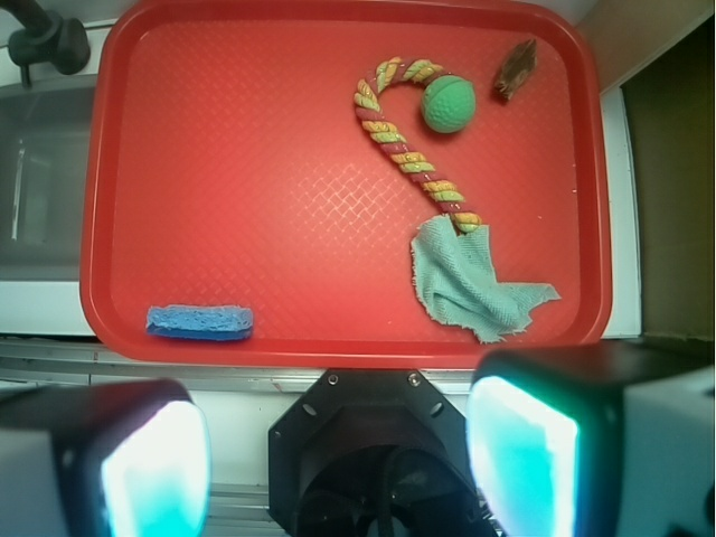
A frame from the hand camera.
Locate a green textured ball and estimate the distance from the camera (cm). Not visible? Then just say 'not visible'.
450,104, 27 cm
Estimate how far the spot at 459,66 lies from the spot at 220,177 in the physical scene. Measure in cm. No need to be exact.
I get 22 cm.
